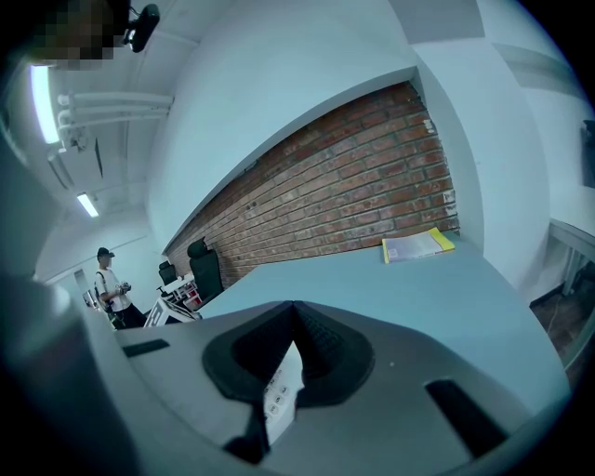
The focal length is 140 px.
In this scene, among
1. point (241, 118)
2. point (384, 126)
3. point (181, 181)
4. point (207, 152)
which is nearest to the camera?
point (384, 126)

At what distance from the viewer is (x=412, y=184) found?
0.477m

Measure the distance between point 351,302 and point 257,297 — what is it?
16.29 inches

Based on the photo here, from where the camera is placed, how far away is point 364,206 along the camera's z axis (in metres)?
0.609

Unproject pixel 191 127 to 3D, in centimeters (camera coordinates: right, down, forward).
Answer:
(-87.7, -90.1, 84.7)

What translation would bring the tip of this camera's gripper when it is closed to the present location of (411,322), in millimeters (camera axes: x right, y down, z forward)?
(253, 134, 113)

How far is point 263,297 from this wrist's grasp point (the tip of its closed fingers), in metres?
0.540

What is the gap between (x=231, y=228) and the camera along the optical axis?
3.780ft

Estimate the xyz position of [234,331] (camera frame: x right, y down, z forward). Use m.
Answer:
(-0.028, 0.044, 0.054)

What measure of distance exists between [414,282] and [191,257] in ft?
5.843

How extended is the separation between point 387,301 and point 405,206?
0.439 metres

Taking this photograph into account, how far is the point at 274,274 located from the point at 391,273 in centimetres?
59.8

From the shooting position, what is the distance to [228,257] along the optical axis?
133.4 centimetres

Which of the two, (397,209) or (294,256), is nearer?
(397,209)

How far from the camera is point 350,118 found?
501mm

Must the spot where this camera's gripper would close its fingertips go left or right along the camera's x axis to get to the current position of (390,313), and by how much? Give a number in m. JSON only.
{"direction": "right", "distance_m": 0.230}

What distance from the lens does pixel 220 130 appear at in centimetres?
70.6

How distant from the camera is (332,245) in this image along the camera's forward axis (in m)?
0.752

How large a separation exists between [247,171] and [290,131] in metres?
0.420

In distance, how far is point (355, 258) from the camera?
1.985 feet

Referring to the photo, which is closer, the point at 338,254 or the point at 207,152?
the point at 338,254

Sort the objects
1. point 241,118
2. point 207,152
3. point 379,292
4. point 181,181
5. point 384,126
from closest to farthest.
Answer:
point 379,292 < point 384,126 < point 241,118 < point 207,152 < point 181,181

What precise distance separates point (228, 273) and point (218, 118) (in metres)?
1.452

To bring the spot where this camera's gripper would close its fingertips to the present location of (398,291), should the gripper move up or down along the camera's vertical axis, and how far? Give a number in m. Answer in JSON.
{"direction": "down", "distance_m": 0.104}

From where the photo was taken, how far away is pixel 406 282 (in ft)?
1.096

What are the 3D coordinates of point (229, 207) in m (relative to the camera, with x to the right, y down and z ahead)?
(-0.550, -0.220, 1.082)

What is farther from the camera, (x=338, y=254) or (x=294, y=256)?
(x=294, y=256)
